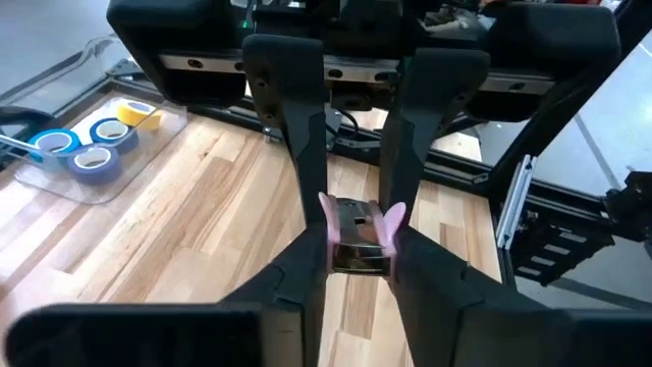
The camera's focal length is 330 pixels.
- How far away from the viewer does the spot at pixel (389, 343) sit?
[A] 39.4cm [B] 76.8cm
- A
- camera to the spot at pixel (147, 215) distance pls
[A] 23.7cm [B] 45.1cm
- B
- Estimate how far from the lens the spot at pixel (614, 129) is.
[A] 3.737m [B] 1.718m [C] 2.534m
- C
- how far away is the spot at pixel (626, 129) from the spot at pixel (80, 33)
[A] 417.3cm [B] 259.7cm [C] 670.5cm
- A
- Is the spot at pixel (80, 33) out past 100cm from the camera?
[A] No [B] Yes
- B
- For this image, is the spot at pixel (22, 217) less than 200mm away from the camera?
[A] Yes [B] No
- B
